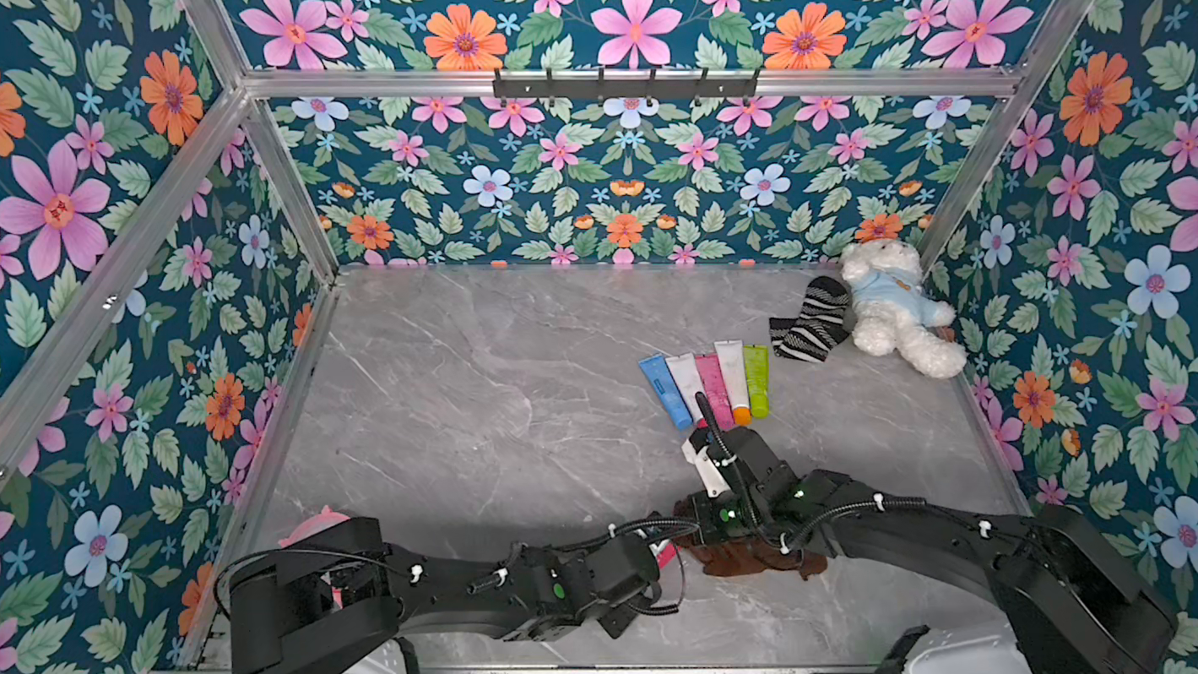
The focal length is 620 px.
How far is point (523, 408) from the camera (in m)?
1.026
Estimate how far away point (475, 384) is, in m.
1.058
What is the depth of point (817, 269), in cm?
126.1
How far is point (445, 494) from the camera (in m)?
0.936
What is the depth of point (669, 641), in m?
0.804
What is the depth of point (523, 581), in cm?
59.2
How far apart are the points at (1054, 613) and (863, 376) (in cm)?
66.6
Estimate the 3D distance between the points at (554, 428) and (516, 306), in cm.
27.3
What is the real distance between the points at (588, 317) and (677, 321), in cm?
16.5
